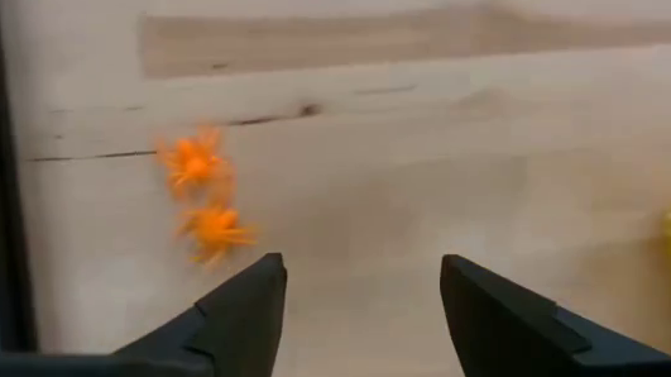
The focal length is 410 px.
which of point x=556, y=371 and point x=435, y=256 does the camera see from farther away
Answer: point x=435, y=256
How far is point x=249, y=233 to point x=435, y=256? Measure in centimetres. Just the number.
Answer: 7.7
What distance is point x=178, y=281 from the camera at? Measure in centimetres. Just the number.
Answer: 15.7
What's the distance from my viewpoint to point x=607, y=268? Measure in centimetres. Just the number.
Answer: 18.1
What's the z-distance of point x=249, y=233 from the camera? Measure in centimetres. Just the number.
Answer: 16.0
